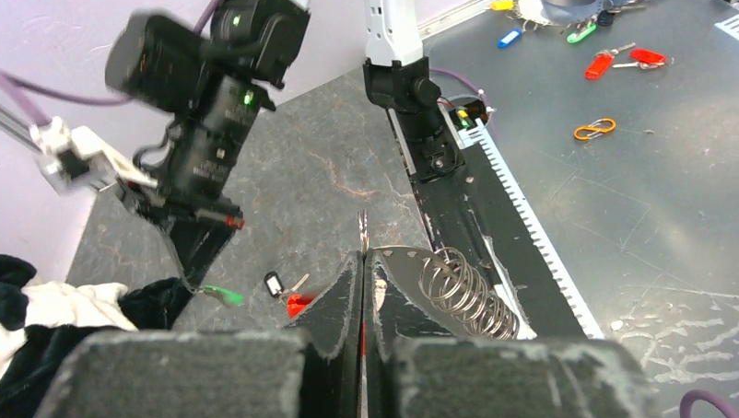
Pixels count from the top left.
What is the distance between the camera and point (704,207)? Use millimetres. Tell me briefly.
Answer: Approximately 417 mm.
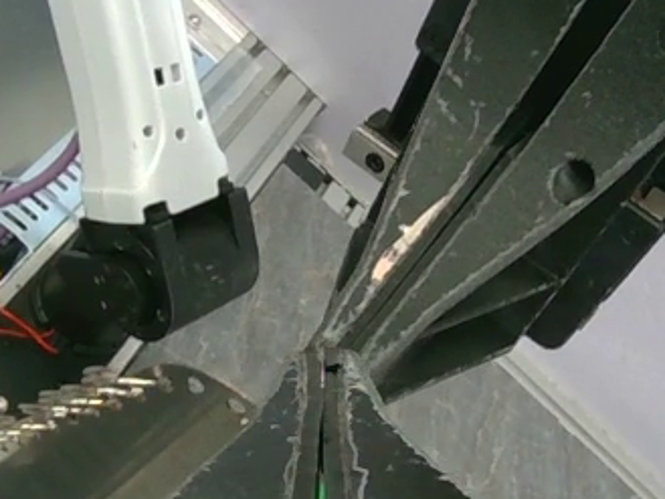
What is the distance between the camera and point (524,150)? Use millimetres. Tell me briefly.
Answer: Approximately 168 mm.
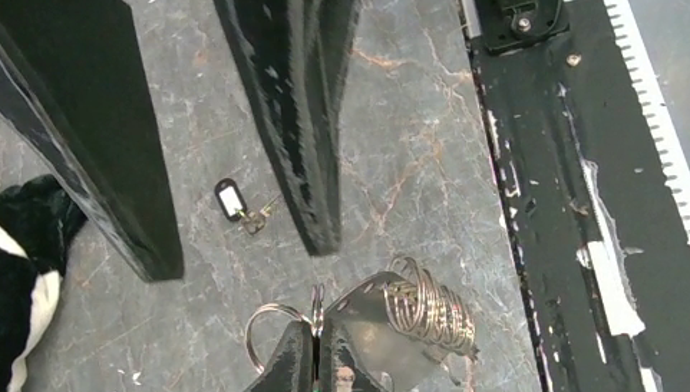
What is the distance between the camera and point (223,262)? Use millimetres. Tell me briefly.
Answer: Approximately 544 mm.
